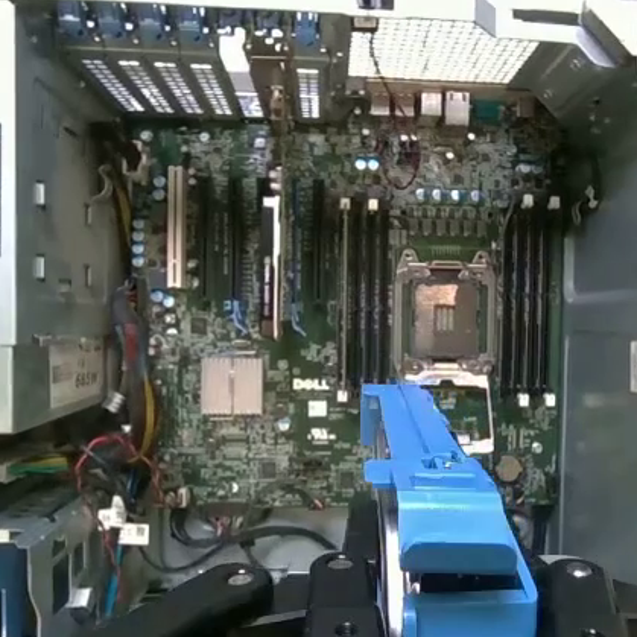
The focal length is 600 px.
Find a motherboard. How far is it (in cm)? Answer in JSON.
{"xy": [316, 263], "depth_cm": 44.1}
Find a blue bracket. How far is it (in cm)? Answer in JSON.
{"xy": [472, 633], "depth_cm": 10.0}
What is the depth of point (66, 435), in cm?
40.9
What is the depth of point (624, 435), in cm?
36.4
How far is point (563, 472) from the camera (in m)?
0.47
